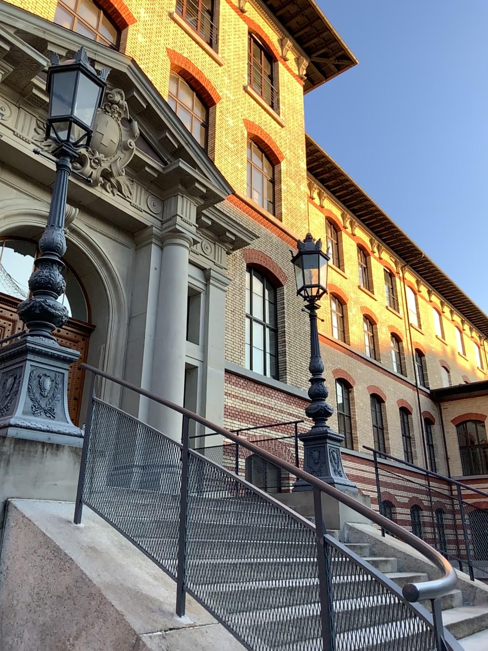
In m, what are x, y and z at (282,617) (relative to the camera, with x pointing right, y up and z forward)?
(0.15, -1.18, 2.13)

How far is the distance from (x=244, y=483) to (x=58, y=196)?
3341 mm

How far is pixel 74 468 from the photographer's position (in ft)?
12.5

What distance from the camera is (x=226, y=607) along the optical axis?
2410mm

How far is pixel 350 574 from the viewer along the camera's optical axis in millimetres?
1899

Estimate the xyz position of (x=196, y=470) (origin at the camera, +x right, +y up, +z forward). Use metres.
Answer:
(-0.24, -0.78, 2.79)

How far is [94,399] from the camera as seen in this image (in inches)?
145

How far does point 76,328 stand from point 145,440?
167 centimetres

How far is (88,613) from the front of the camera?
8.66ft

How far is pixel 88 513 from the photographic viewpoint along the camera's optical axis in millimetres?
3459

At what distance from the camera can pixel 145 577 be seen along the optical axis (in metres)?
2.85

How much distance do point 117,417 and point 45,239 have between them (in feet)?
6.32

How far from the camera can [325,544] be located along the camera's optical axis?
204 cm

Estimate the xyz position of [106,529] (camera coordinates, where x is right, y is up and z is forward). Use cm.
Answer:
(-83, -129, 331)

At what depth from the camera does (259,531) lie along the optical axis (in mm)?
2365
